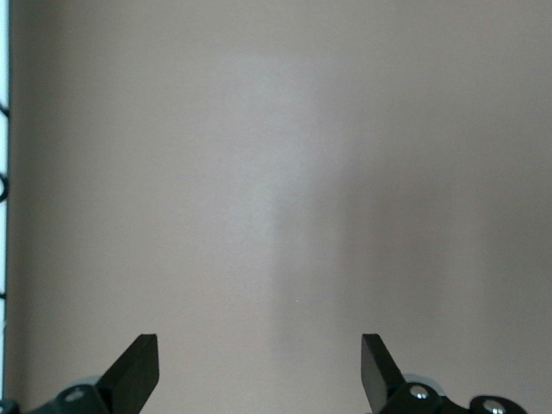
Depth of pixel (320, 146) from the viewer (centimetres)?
I'd estimate 38.0 cm.
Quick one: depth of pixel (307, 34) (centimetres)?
37.5 cm or so.
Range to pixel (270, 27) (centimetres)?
The camera is 37.8 cm from pixel (270, 27).
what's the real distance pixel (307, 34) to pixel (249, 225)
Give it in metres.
Around 0.220 m, point to point.
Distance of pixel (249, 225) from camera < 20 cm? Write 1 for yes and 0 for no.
0
